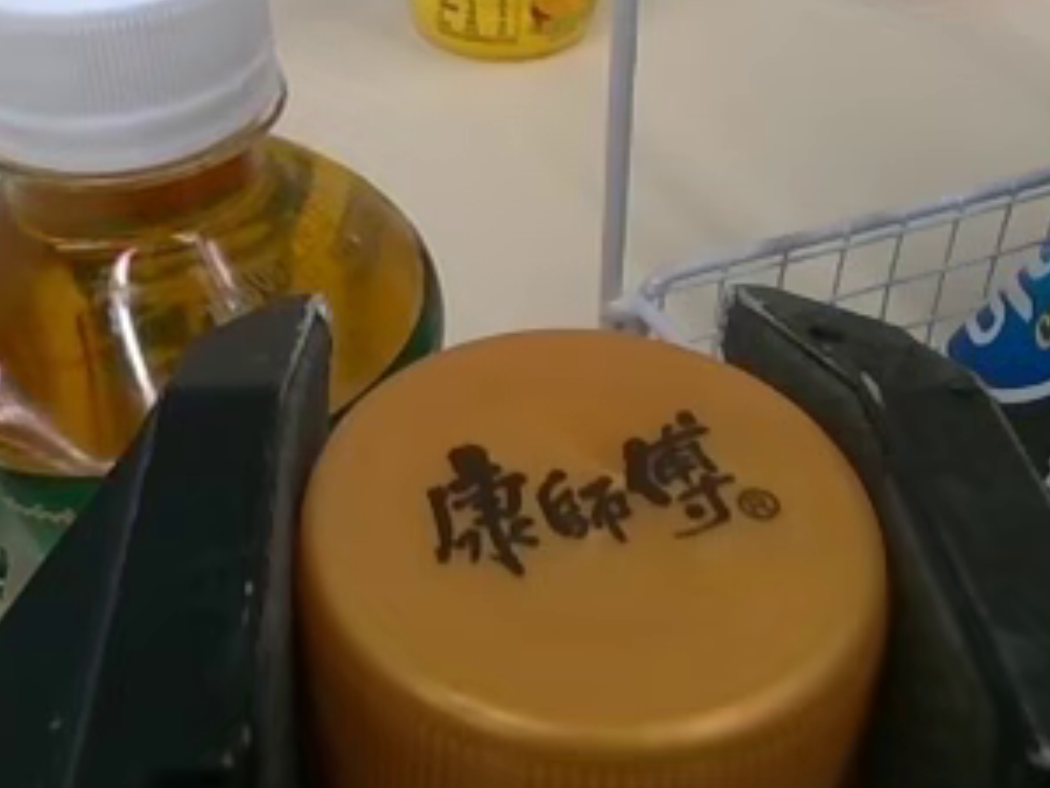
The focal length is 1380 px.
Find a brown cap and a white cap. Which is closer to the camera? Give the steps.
Brown cap: at (593, 562), depth ~ 6.6 cm
White cap: at (110, 12), depth ~ 11.4 cm
Comparison: 6.6 < 11.4
Answer: brown cap
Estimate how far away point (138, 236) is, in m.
0.132
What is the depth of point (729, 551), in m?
0.066
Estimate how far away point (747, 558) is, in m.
0.066
